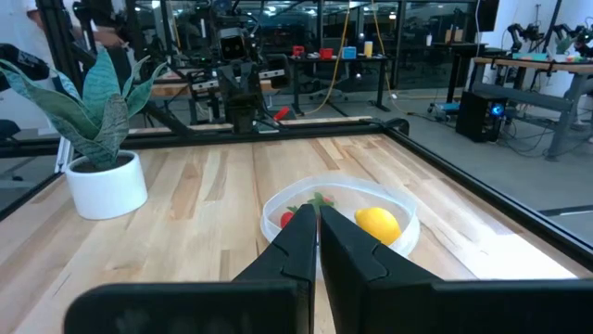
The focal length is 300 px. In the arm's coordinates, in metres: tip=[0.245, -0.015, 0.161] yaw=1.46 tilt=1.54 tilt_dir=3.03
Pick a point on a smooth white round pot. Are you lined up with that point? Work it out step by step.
Smooth white round pot: at (107, 191)
Where the gripper would land if lowered straight down: below the image
Offset right in the image ≈ -0.278 m
Offset up in the image ≈ 0.287 m
Image right, in the arm's axes = (cos(yaw), sin(yaw)) = (cos(1.46), sin(1.46)) = (0.111, 0.994)
Image up, in the arm's axes = (-sin(yaw), cos(yaw)) = (-0.994, 0.111)
Move = offset right × image right + offset up × image up = -0.278 × (0.111, 0.994) + 0.287 × (-0.994, 0.111) = (-0.316, -0.244) m
Target = tip + move = (0.245, -0.015) + (-0.316, -0.244) = (-0.071, -0.259) m
Distance to move = √((-0.316)² + (-0.244)²) = 0.399 m
Lined up (within 0.02 m)? 0.399 ≥ 0.02, so no
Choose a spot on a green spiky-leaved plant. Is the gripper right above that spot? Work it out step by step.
Green spiky-leaved plant: at (89, 117)
Where the gripper would land if lowered straight down: below the image
Offset right in the image ≈ -0.293 m
Offset up in the image ≈ 0.309 m
Image right, in the arm's axes = (cos(yaw), sin(yaw)) = (cos(1.46), sin(1.46)) = (0.111, 0.994)
Image up, in the arm's axes = (-sin(yaw), cos(yaw)) = (-0.994, 0.111)
Move = offset right × image right + offset up × image up = -0.293 × (0.111, 0.994) + 0.309 × (-0.994, 0.111) = (-0.340, -0.257) m
Target = tip + move = (0.245, -0.015) + (-0.340, -0.257) = (-0.095, -0.272) m
Distance to move = √((-0.340)² + (-0.257)²) = 0.426 m
Lined up (within 0.02 m)? 0.426 ≥ 0.02, so no
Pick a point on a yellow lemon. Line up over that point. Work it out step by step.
Yellow lemon: at (375, 219)
Where the gripper would land if lowered straight down: below the image
Offset right in the image ≈ 0.082 m
Offset up in the image ≈ 0.212 m
Image right, in the arm's axes = (cos(yaw), sin(yaw)) = (cos(1.46), sin(1.46)) = (0.111, 0.994)
Image up, in the arm's axes = (-sin(yaw), cos(yaw)) = (-0.994, 0.111)
Move = offset right × image right + offset up × image up = 0.082 × (0.111, 0.994) + 0.212 × (-0.994, 0.111) = (-0.202, 0.105) m
Target = tip + move = (0.245, -0.015) + (-0.202, 0.105) = (0.043, 0.090) m
Distance to move = √((-0.202)² + 0.105²) = 0.228 m
Lined up to begin with (within 0.02 m)? 0.228 ≥ 0.02, so no
